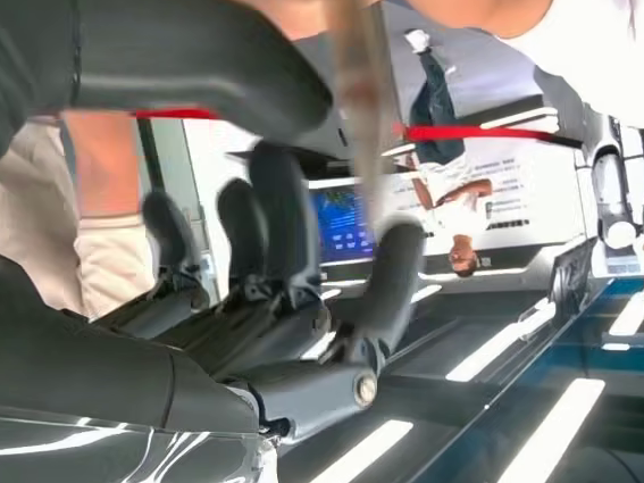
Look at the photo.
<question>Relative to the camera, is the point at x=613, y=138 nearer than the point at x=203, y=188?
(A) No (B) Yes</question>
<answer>(B) Yes</answer>
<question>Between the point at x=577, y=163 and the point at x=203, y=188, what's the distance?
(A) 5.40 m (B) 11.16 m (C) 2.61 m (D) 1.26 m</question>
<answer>(A) 5.40 m</answer>
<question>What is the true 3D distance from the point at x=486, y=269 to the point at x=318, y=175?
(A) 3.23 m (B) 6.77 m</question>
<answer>(B) 6.77 m</answer>
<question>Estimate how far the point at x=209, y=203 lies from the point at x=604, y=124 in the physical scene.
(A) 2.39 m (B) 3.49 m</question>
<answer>(A) 2.39 m</answer>
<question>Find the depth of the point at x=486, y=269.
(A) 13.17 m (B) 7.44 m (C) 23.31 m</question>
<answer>(B) 7.44 m</answer>
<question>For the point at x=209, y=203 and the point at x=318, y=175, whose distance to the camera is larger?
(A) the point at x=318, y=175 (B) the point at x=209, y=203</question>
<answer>(B) the point at x=209, y=203</answer>
